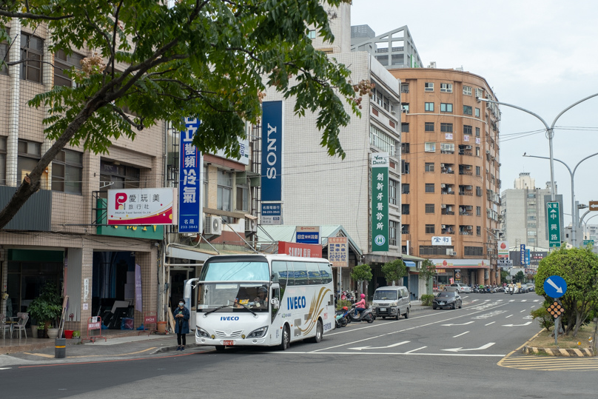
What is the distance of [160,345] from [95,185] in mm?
6495

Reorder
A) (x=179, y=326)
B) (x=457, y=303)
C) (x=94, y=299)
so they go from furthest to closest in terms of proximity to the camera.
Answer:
(x=457, y=303) → (x=94, y=299) → (x=179, y=326)

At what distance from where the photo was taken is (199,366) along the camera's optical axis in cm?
1687

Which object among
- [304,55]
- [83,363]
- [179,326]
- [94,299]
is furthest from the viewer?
[94,299]

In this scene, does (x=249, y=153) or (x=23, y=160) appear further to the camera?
(x=249, y=153)

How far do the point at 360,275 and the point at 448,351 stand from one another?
2416 centimetres

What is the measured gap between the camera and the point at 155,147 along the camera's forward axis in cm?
2820

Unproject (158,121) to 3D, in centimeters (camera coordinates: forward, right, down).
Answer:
(2809, -580, -321)

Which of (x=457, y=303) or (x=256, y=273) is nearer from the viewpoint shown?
(x=256, y=273)

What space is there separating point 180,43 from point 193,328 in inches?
707

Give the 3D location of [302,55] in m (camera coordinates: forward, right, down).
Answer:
(10.07, 0.05, -2.15)

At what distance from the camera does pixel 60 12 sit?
36.8ft

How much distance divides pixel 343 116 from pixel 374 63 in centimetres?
4733

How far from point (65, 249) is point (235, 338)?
322 inches

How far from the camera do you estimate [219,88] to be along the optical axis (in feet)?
37.3

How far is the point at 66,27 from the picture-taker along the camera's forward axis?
1224 cm

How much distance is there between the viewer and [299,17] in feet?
29.6

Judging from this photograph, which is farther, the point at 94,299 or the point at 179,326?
the point at 94,299

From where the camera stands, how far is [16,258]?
24438 mm

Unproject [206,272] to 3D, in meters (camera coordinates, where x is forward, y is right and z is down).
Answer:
(20.90, -2.84, 2.24)

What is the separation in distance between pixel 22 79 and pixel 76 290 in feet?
24.6

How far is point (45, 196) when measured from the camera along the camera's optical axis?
21900 millimetres

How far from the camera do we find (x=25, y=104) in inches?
873
